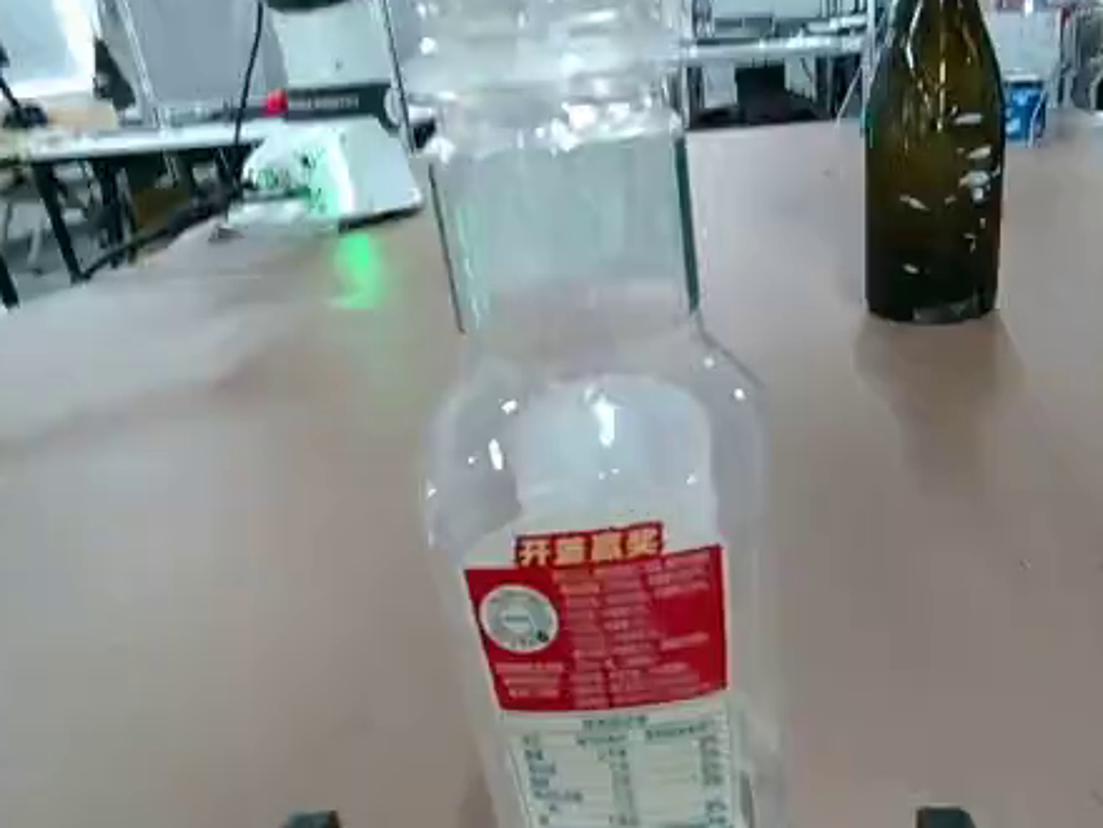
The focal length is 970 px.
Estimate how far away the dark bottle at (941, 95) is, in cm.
57.5
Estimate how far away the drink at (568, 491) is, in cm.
15.6
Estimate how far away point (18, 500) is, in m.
0.472
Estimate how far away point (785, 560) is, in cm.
36.9
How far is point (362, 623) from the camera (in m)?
0.351
